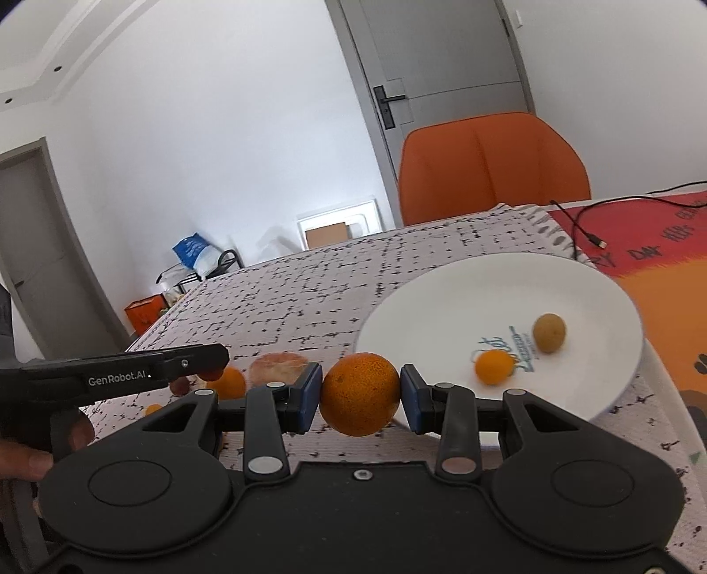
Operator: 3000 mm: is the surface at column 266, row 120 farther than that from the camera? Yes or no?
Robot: No
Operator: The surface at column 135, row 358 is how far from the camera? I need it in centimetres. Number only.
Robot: 13.2
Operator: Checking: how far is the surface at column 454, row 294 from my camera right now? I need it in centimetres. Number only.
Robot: 28.6
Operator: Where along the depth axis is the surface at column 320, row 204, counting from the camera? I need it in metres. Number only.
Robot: 1.782
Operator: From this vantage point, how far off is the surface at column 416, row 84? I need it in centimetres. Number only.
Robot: 139.4
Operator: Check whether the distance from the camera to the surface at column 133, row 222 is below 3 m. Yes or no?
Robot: Yes
